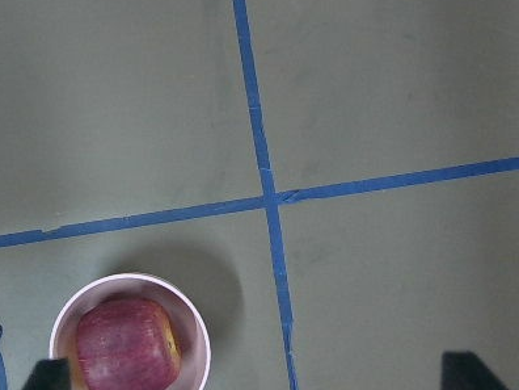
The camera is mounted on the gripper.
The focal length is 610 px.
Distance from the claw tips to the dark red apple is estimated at 29.7 cm.
